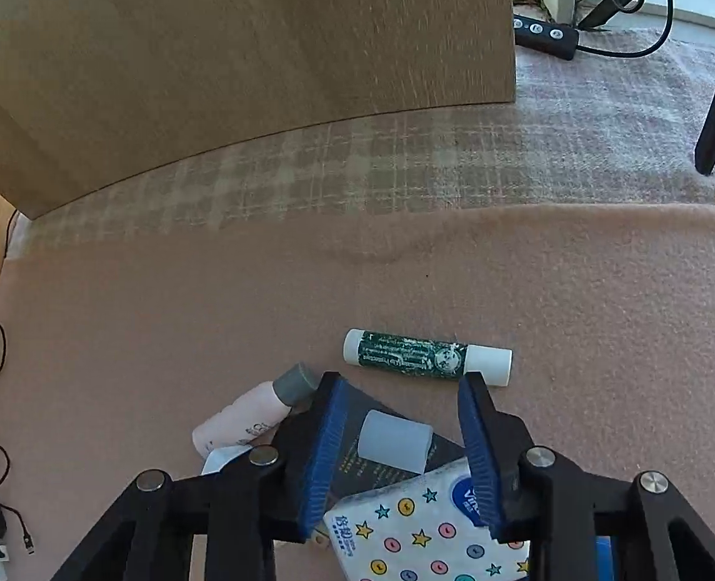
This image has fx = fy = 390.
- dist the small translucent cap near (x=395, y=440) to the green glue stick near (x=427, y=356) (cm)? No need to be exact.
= 4
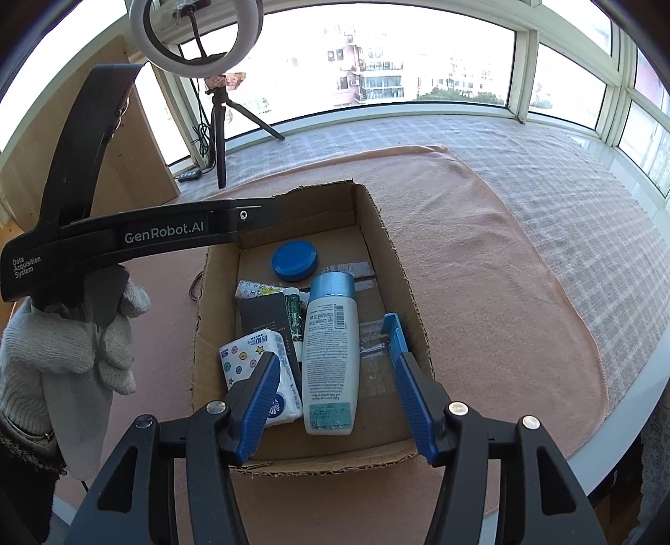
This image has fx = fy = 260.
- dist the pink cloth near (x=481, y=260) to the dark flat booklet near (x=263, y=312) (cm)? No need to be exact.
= 25
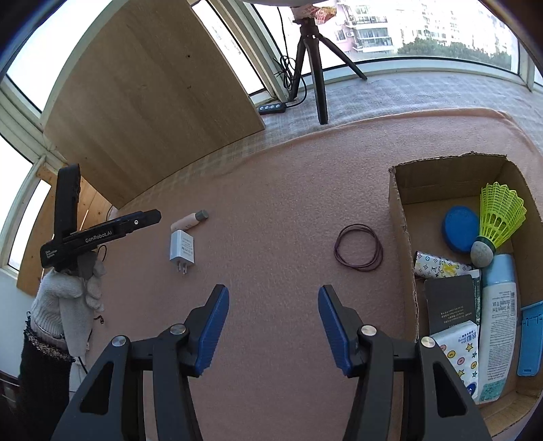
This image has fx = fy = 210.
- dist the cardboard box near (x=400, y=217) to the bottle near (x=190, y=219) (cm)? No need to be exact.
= 29
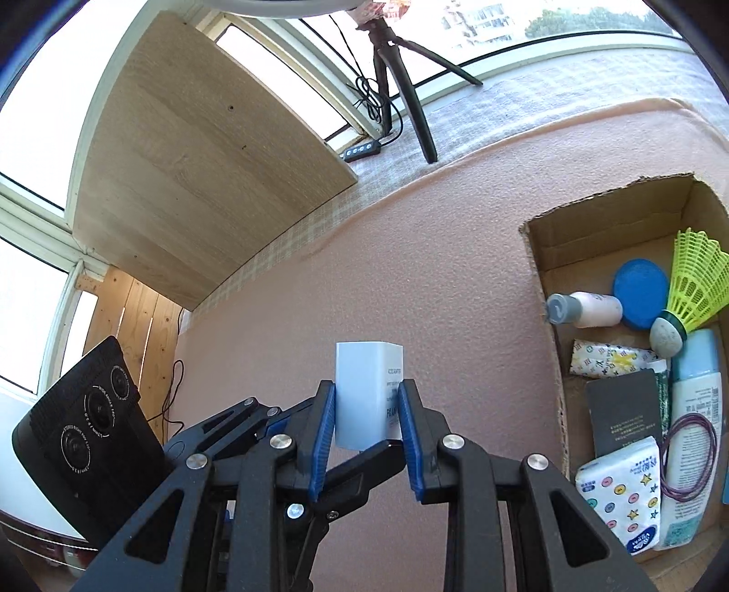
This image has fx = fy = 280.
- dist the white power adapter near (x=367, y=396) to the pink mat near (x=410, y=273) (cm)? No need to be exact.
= 17
